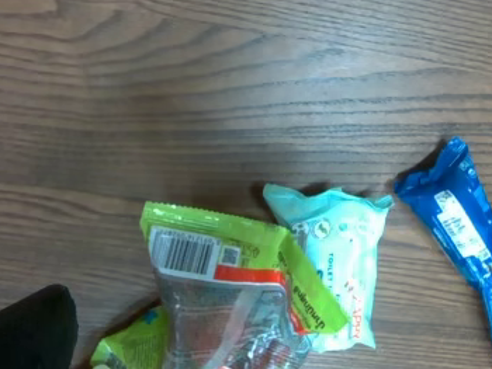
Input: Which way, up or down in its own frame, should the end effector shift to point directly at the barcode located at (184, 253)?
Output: down
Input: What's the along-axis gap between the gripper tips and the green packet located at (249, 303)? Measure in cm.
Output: 12.9
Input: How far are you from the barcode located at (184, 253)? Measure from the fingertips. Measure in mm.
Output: 165
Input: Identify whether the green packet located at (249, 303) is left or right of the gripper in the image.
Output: left
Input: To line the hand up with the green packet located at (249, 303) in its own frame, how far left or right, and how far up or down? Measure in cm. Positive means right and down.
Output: (-3.5, 12.5)
